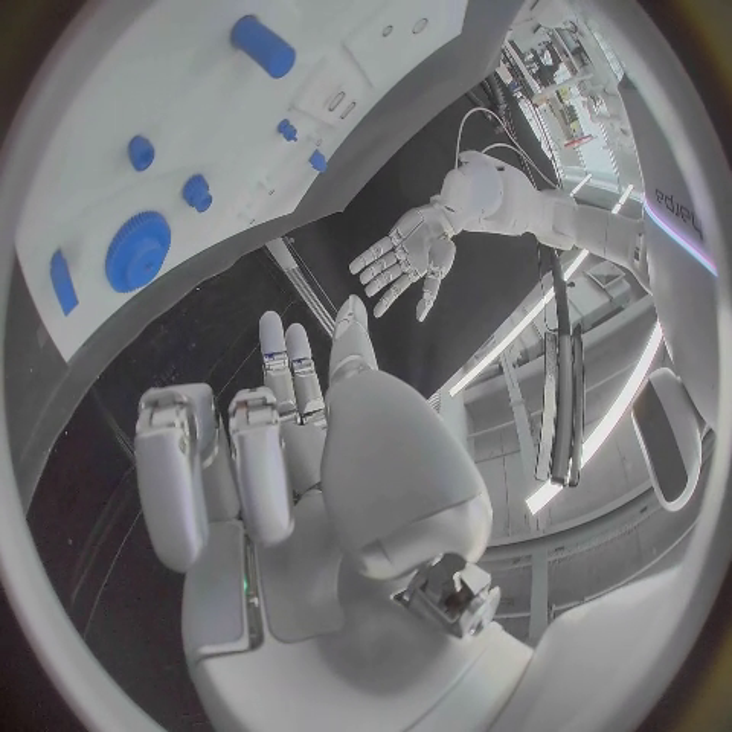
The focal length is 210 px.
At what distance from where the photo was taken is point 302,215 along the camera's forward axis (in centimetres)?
38.4

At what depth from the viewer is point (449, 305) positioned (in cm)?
105.6

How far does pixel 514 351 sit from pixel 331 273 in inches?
124.49

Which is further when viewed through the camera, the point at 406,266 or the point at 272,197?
the point at 406,266

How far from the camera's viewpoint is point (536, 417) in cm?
220.1

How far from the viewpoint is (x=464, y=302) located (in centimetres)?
104.5

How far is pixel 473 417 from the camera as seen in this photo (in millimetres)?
2832

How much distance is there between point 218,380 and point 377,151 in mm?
714

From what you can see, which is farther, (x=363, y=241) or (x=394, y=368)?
(x=394, y=368)

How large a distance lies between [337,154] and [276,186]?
124mm

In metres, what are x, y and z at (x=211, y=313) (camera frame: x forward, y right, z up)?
(0.610, -0.521, 0.148)

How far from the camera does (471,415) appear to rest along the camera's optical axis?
2.872 meters

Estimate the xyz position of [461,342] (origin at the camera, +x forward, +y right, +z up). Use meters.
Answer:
(1.145, 0.618, 0.112)

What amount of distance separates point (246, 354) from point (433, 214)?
68.8 cm

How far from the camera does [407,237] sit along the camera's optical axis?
0.336 meters

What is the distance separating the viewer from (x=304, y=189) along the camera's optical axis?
28.1cm

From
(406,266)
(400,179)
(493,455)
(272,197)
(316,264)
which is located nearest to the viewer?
(272,197)

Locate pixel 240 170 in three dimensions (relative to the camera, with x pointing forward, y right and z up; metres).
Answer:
(0.133, -0.105, 0.139)

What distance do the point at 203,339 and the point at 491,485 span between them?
120.13 inches

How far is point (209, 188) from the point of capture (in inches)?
4.63

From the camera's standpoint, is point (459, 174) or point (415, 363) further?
point (415, 363)

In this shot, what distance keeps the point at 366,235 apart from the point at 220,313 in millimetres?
703

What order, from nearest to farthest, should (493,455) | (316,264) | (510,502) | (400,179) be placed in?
(400,179) → (316,264) → (510,502) → (493,455)
